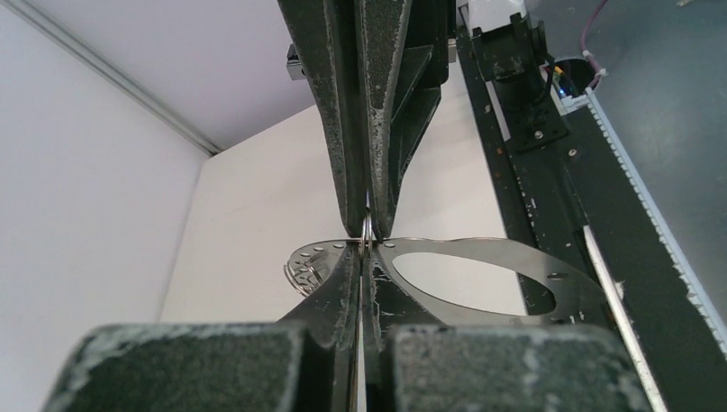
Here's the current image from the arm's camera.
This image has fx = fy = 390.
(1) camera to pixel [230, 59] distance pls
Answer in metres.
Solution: 0.862 m
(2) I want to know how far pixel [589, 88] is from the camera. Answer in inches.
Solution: 21.2 in
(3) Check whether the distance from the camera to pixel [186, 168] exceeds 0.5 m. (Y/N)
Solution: Y
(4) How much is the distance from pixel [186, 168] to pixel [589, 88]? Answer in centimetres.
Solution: 89.5 cm
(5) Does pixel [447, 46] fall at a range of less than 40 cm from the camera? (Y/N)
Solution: Y
